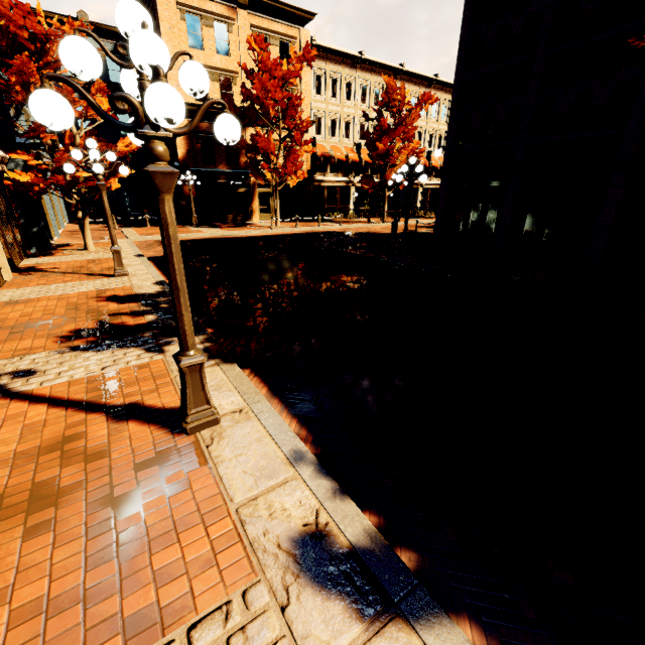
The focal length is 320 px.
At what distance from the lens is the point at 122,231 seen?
20859 mm

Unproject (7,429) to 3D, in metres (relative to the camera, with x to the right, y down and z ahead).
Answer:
(-3.49, 1.19, 3.57)

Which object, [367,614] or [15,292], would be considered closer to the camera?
[367,614]

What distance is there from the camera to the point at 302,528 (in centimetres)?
253

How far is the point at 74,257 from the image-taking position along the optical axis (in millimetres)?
12531

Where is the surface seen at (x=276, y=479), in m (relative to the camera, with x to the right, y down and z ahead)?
(-0.42, 1.44, 2.96)

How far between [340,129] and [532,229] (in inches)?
921

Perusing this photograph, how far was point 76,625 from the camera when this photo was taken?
6.52 ft

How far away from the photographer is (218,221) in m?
25.8

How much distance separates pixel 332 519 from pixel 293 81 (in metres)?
25.5

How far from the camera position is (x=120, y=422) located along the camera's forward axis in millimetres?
3703

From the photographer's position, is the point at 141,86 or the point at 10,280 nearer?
the point at 141,86

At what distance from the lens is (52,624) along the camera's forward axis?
198cm

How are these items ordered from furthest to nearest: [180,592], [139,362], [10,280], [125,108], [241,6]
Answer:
[241,6] → [10,280] → [139,362] → [125,108] → [180,592]

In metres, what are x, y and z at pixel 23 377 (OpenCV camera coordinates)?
(-4.19, 0.77, 4.52)

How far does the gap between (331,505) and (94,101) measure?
143 inches

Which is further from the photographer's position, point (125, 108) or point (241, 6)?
point (241, 6)

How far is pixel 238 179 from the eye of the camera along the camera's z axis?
25.7 meters

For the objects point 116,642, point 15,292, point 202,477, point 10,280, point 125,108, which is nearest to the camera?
point 116,642

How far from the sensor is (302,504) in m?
2.72

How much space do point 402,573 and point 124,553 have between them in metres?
2.02

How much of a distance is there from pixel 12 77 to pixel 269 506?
593 inches

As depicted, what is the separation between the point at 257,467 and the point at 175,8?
2868 cm
